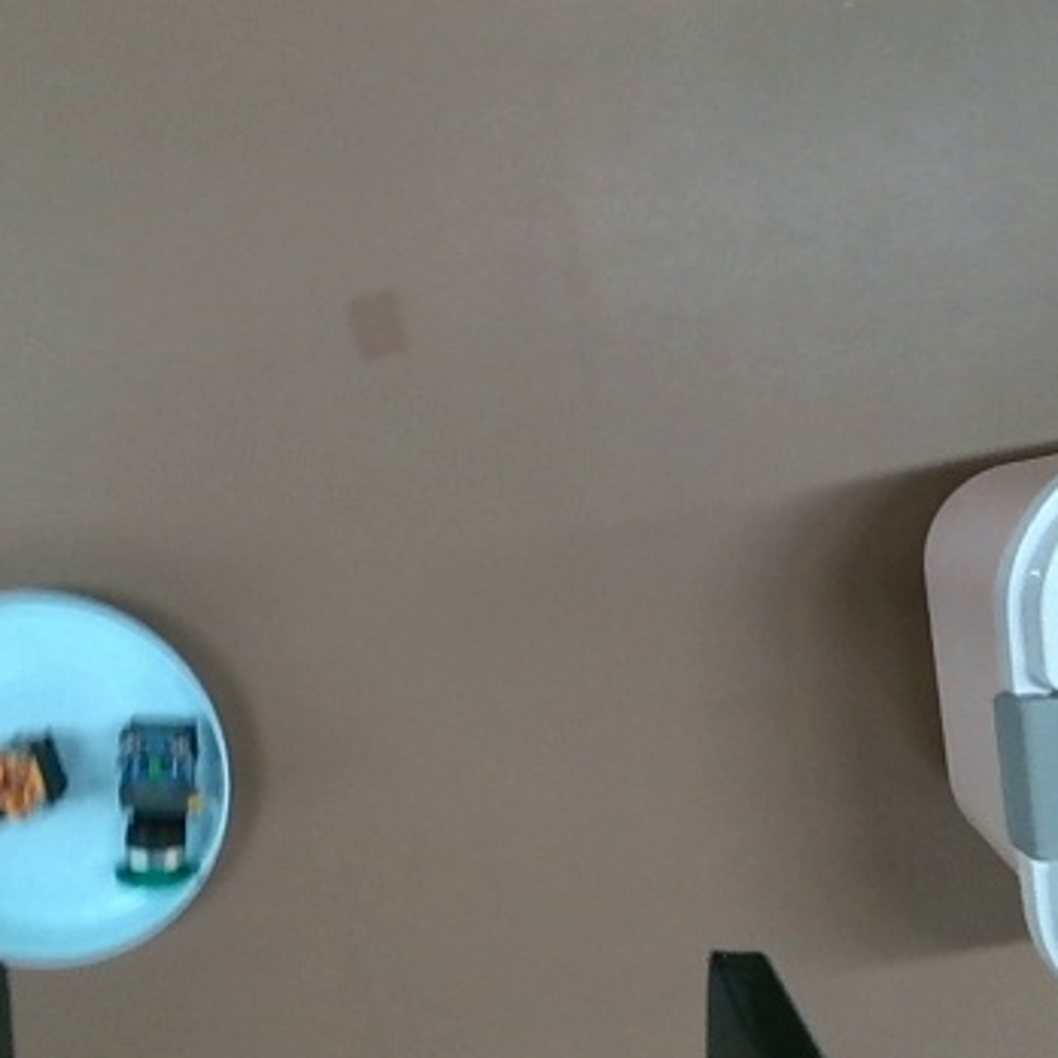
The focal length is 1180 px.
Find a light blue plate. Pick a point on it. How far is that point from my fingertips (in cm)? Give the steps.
Where the fingertips would meet: pixel (367, 978), depth ≈ 16.4 cm
Light blue plate: pixel (10, 664), depth ≈ 57.8 cm
Ahead = object depth − fingertip depth = 57.8 − 16.4 = 41.4 cm
Right of the fingertips ≈ -20.1 cm
Down from the fingertips ≈ 0.2 cm
Straight-line distance = √(ahead² + right² + down²) = √(41.4² + (-20.1)² + 0.2²) = 46.0 cm
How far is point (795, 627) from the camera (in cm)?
58.5
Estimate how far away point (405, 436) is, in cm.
56.8
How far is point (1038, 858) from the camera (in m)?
0.437
